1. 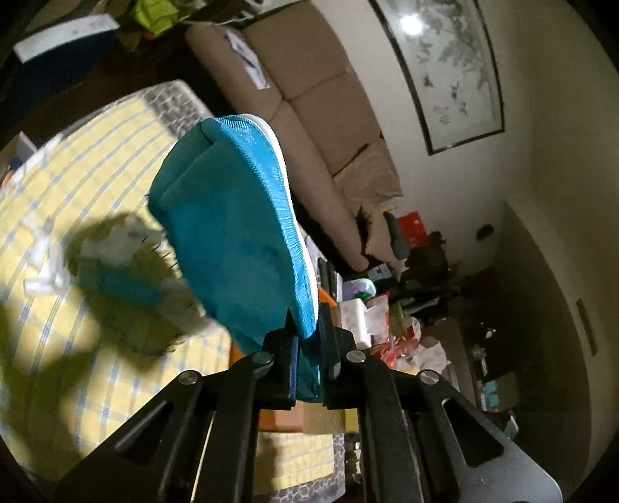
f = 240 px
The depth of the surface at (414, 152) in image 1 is 1.86 metres.
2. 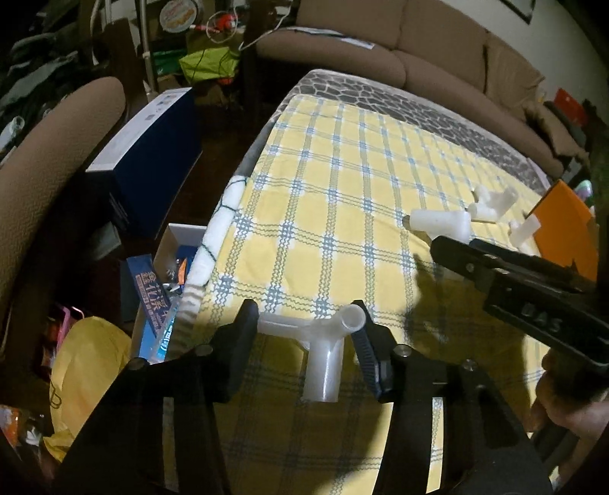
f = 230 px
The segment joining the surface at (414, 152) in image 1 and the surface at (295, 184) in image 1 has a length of 1.37 metres.
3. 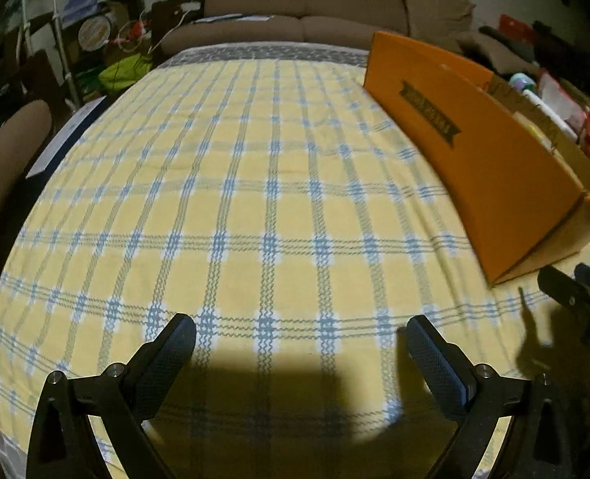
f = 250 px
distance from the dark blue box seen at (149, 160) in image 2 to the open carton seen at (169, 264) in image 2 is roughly 0.27 metres
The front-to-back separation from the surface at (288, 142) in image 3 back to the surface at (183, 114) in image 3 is 0.03 metres.
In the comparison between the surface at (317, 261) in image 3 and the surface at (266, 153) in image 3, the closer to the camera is the surface at (317, 261) in image 3.
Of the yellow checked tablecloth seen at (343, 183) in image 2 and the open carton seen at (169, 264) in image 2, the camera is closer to the yellow checked tablecloth.
